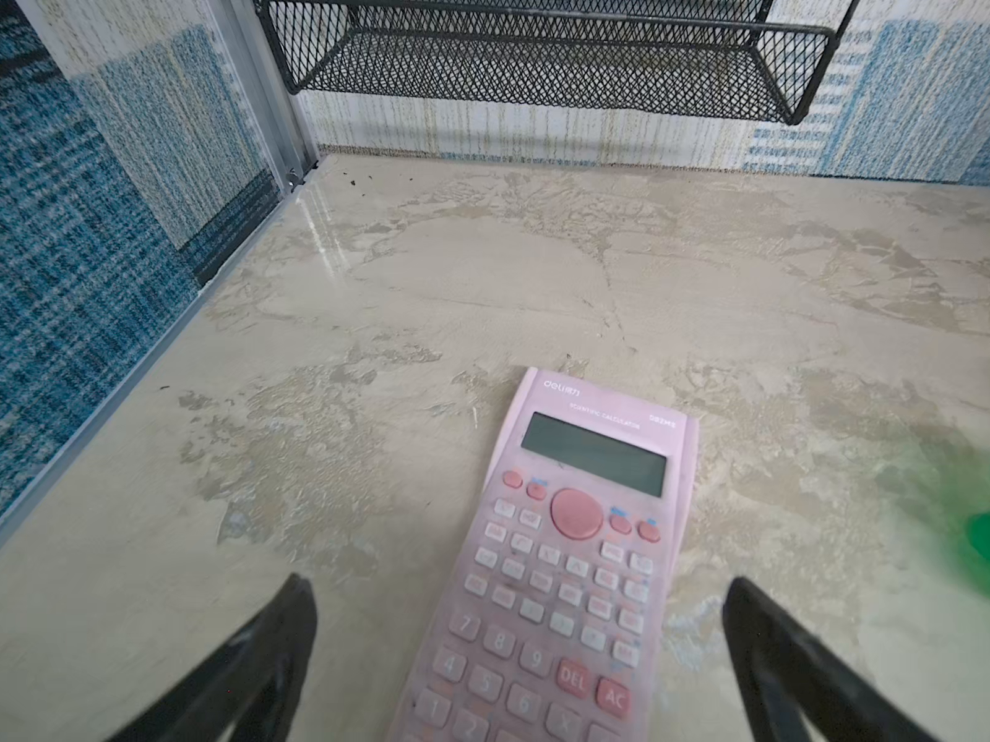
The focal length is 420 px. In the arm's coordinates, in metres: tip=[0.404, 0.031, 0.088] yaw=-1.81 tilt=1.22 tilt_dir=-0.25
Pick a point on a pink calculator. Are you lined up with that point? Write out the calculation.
Pink calculator: pixel (536, 663)
Where the gripper would land if lowered straight down: (513, 653)
Offset right in the image ≈ 0.008 m
Offset up in the image ≈ -0.003 m
Image right, in the arm's axes = (cos(yaw), sin(yaw)) = (cos(-1.81), sin(-1.81)) = (-0.237, -0.972)
Image up, in the arm's axes = (-sin(yaw), cos(yaw)) = (0.972, -0.237)
Move = offset right × image right + offset up × image up = 0.008 × (-0.237, -0.972) + (-0.003) × (0.972, -0.237) = (-0.005, -0.007) m
New position = tip + move = (0.404, 0.031) + (-0.005, -0.007) = (0.399, 0.024) m
Distance to move = √((-0.005)² + (-0.007)²) = 0.009 m
Lined up (within 0.02 m)? 0.009 < 0.02, so yes
